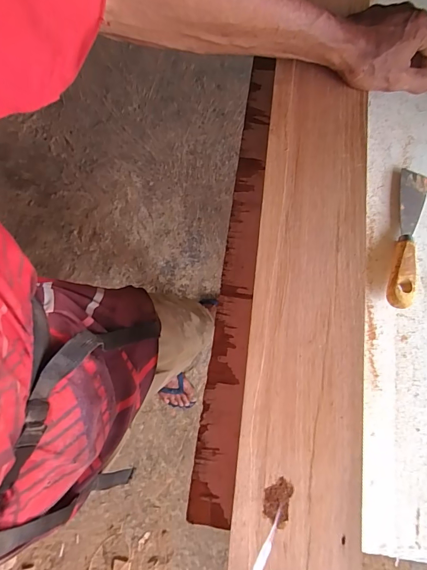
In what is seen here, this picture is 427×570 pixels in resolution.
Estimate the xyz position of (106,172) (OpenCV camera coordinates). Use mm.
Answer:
(-422, -452, 1419)

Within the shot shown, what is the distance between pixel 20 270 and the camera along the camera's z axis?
1.075ft

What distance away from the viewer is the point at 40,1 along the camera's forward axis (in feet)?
0.670

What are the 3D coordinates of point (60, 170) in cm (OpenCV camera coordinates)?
(-61.0, -46.6, 144.0)

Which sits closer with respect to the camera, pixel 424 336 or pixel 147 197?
pixel 424 336

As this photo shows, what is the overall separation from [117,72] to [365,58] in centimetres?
150.6

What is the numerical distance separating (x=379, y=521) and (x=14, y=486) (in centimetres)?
33.3

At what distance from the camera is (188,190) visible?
1364mm

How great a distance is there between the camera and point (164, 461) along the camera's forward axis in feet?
3.956

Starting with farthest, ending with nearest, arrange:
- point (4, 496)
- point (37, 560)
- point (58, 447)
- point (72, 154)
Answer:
1. point (72, 154)
2. point (37, 560)
3. point (58, 447)
4. point (4, 496)

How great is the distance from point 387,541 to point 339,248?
27.5 cm

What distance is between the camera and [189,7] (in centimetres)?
26.7

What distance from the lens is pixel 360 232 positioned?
341 mm

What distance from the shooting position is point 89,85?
5.000 feet

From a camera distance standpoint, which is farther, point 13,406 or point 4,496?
point 4,496

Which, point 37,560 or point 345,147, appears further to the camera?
point 37,560

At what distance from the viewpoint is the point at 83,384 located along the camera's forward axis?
0.400 meters

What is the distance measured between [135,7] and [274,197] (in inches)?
7.74

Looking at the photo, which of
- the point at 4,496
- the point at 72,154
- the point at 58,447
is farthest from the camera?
the point at 72,154

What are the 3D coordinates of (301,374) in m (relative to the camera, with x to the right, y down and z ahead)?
(0.079, 0.079, 0.320)

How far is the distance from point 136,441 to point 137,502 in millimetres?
176

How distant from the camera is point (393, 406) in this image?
1.187 ft

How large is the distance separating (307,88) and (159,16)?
186mm
